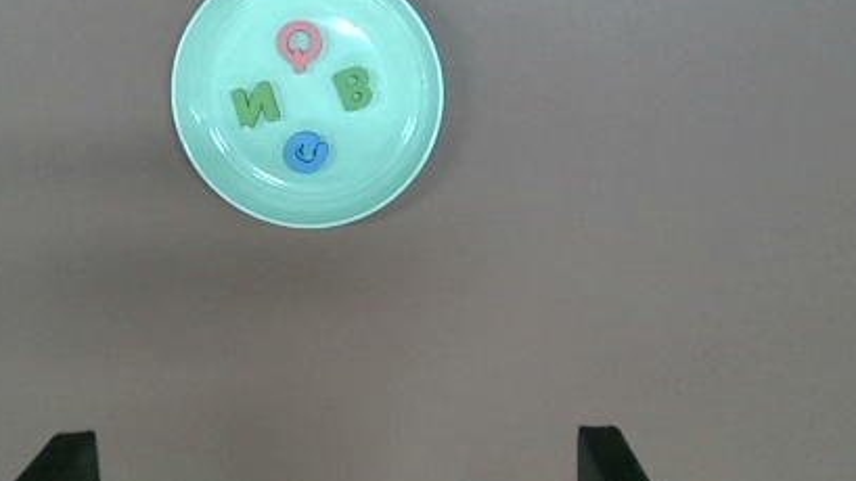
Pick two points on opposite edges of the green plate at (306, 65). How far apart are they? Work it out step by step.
Real size ~ 19.7 cm
Edge pixels: (172, 92), (442, 92)
Size in pixels = 442 - 172 = 270 px
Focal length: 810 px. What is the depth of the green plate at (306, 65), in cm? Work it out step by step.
Distance from the camera = focal length * real size / size in pixels = 810 * 19.7 / 270 = 59.1 cm
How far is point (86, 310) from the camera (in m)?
0.644
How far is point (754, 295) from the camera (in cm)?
62.8
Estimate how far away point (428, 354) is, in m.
0.642
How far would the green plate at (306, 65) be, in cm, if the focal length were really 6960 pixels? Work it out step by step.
Distance from the camera = focal length * real size / size in pixels = 6960 * 19.7 / 270 = 507.8 cm
